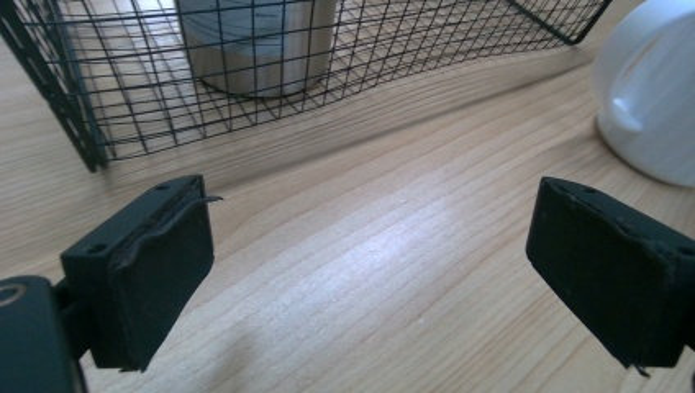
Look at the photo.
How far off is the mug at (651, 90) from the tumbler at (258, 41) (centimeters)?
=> 21.1 centimeters
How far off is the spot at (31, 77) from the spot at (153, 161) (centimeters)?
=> 6.0 centimeters
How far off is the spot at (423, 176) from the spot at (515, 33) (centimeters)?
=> 20.1 centimeters
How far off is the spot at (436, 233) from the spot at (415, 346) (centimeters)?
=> 5.4 centimeters
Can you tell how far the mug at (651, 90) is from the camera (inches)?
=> 7.6 inches
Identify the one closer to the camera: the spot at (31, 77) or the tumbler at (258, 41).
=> the spot at (31, 77)
